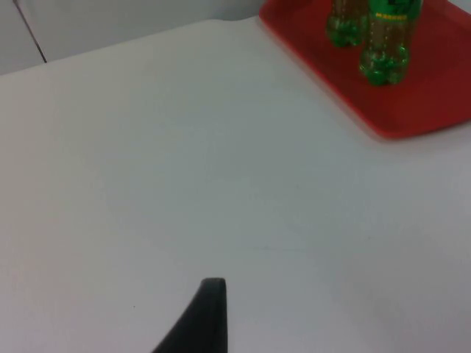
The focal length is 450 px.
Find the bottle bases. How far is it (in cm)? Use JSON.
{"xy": [384, 44], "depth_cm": 56.2}
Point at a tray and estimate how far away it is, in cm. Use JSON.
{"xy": [434, 81], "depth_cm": 58.8}
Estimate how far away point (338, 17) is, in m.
0.630
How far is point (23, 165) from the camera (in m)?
0.562
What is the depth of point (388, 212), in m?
0.468
